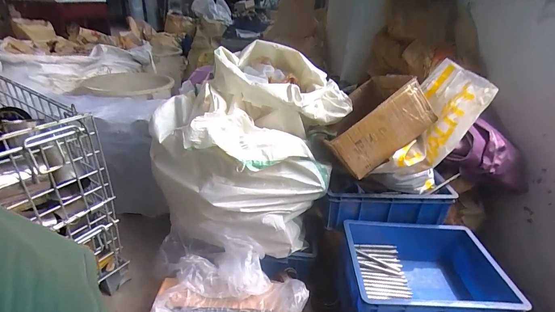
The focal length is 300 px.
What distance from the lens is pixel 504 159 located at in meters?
0.982

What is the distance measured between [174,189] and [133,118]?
39.9cm

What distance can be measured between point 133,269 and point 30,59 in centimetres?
114.3

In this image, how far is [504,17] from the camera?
3.791 ft

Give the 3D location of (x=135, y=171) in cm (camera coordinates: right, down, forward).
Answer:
(-55.9, 6.3, 118.1)

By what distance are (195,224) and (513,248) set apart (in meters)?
1.154

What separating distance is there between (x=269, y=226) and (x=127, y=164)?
0.647 m

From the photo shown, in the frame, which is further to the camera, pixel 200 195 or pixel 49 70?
pixel 49 70

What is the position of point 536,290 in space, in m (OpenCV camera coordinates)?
(0.873, 0.454, 1.013)

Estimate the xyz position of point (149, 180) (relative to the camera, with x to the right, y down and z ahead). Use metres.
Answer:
(-0.507, 0.097, 1.190)

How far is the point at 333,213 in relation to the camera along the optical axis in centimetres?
93.3

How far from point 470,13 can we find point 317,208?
105.6 cm

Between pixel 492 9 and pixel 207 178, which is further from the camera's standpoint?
pixel 492 9

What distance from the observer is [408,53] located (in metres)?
1.395

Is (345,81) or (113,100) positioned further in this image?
(345,81)

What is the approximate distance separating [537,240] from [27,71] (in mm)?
2213

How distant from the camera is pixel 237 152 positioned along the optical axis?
81.5 cm

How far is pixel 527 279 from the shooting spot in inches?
41.18

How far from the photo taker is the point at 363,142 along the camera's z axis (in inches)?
32.51

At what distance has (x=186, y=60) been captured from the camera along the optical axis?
8.624 ft

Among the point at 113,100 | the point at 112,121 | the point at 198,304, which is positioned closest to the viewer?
the point at 198,304

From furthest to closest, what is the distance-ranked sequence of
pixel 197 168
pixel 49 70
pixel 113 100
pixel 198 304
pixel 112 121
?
pixel 49 70 → pixel 113 100 → pixel 112 121 → pixel 197 168 → pixel 198 304

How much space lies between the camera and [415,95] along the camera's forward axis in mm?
796
